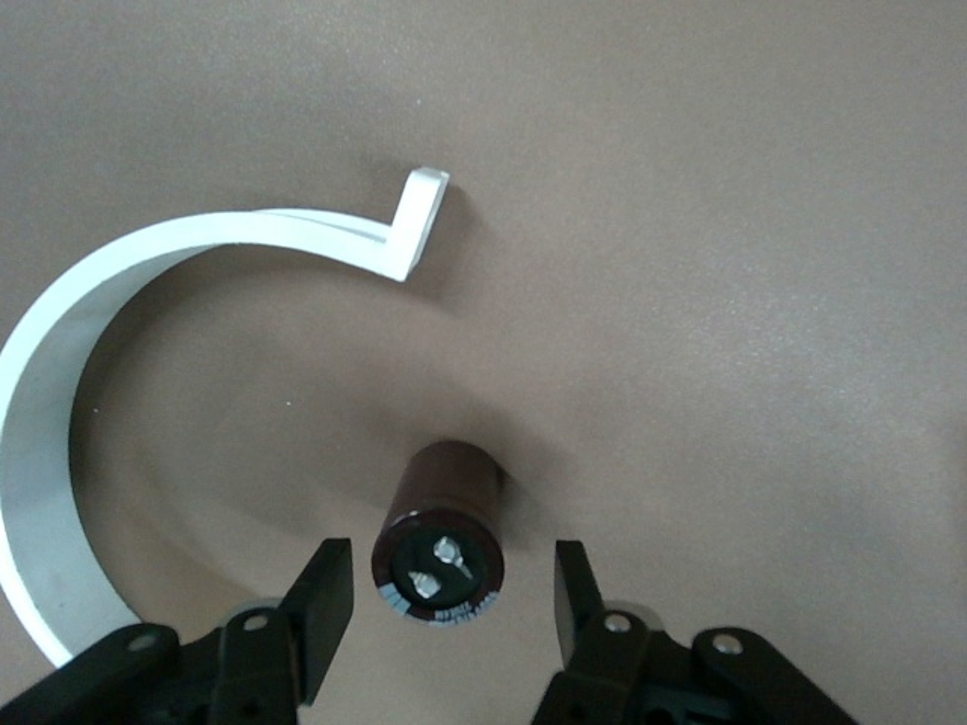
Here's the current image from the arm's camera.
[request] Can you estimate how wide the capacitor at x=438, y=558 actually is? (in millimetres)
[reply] 24 mm
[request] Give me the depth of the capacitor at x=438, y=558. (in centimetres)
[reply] 12 cm
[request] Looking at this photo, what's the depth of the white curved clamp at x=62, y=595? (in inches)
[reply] 7 in
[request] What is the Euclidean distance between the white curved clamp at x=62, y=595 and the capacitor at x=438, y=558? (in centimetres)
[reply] 12 cm
